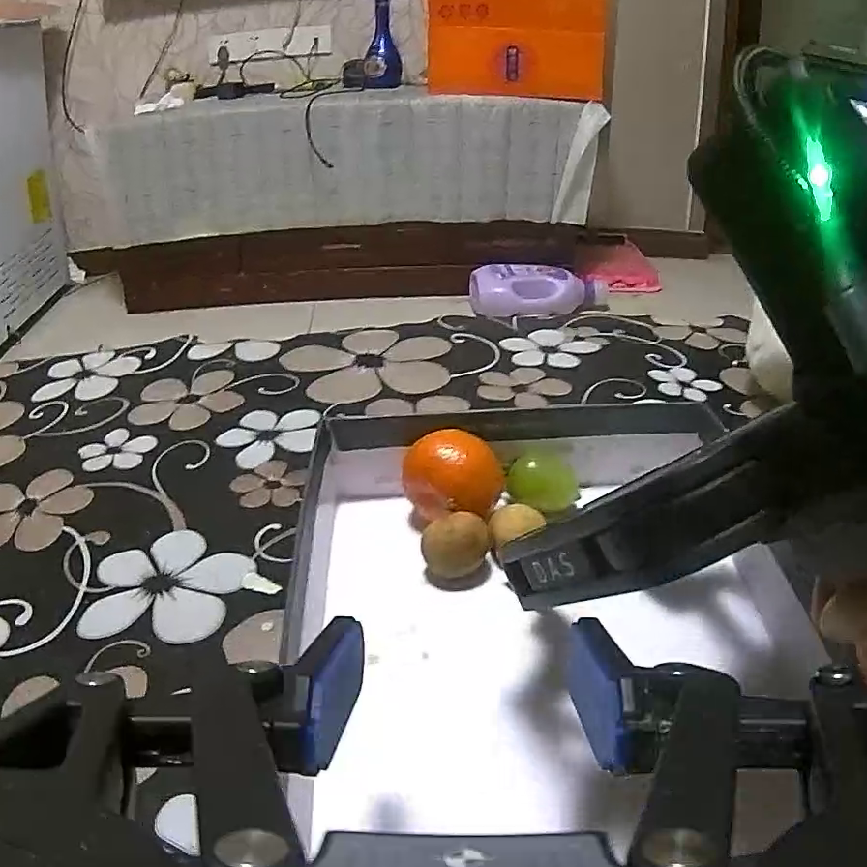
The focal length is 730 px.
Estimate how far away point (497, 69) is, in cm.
149.8
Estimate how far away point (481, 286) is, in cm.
165.5
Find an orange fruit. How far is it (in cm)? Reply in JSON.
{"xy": [455, 472], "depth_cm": 28.6}
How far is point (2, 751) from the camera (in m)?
0.073
